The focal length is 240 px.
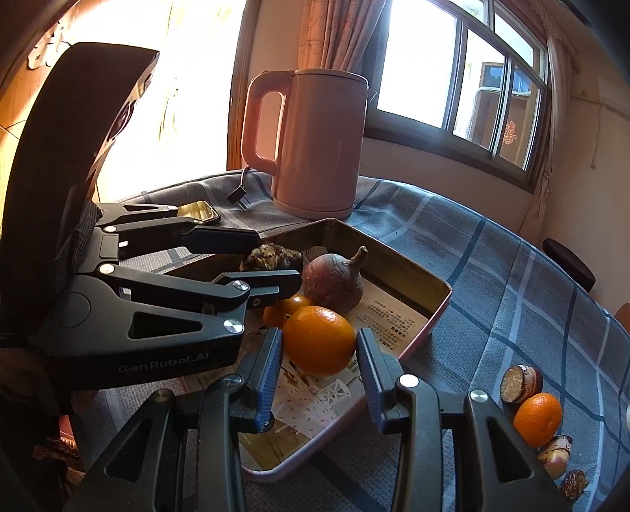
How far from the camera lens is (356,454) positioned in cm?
11.4

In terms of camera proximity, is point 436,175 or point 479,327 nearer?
point 479,327

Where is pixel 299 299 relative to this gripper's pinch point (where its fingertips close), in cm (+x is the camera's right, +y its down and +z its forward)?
(-1.4, -1.7, 3.8)

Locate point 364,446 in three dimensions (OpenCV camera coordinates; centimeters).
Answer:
(2.8, 10.8, 11.8)

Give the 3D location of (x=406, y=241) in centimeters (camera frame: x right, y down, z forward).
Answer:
(12.9, -4.3, 33.2)

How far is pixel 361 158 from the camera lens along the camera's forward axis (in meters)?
1.067

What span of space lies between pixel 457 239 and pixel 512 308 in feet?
0.449

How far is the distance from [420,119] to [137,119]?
145.5 centimetres

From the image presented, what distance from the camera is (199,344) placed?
69mm

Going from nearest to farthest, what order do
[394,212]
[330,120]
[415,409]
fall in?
[415,409] → [330,120] → [394,212]

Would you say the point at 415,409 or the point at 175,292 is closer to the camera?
the point at 415,409

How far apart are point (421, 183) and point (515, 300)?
1.164 meters

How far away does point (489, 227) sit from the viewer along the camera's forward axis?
1.039 ft

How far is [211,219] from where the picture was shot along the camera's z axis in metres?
0.306

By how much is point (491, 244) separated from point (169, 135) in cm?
120.5

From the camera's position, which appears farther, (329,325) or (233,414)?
(329,325)

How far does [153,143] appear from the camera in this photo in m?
0.800

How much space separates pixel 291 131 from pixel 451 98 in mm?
1322

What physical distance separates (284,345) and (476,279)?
0.277m

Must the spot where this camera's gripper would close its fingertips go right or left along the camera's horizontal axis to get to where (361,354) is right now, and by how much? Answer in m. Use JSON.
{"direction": "right", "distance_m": 0.018}

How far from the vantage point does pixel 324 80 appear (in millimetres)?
248

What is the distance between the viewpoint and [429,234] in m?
0.334

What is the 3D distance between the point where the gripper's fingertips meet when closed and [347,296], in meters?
0.058

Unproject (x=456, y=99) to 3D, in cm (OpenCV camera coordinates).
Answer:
(81.1, -100.2, 96.7)

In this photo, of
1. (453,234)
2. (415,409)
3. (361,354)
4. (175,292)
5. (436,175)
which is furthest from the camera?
(436,175)

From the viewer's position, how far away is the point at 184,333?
0.222 ft

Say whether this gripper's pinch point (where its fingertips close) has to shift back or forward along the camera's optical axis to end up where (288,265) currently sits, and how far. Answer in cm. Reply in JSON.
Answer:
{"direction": "forward", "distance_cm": 1.9}
